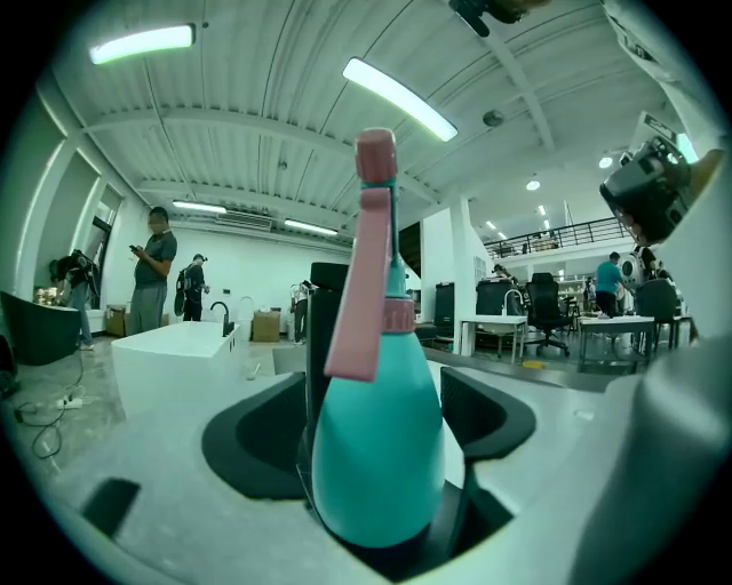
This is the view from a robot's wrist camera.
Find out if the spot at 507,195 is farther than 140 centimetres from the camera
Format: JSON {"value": true}
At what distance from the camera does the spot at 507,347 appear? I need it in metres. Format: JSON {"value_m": 2.11}
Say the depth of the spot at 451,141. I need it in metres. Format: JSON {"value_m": 1.65}
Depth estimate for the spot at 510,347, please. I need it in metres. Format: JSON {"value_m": 2.07}
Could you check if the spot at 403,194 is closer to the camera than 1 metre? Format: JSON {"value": false}
